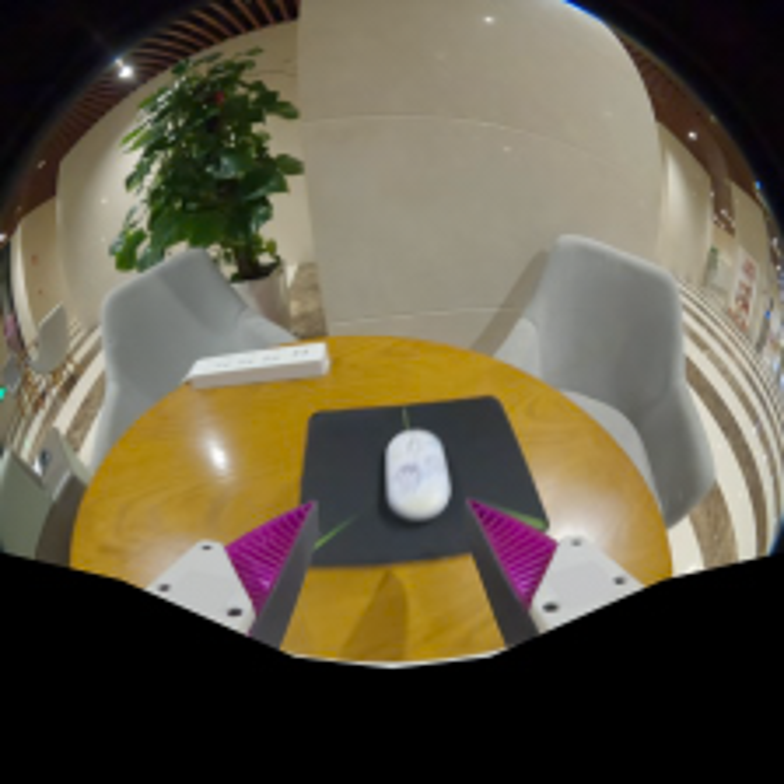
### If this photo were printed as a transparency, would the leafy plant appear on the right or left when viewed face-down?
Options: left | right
right

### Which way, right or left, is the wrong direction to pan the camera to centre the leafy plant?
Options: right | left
right

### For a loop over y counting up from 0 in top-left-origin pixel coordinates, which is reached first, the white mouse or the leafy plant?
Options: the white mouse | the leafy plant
the leafy plant

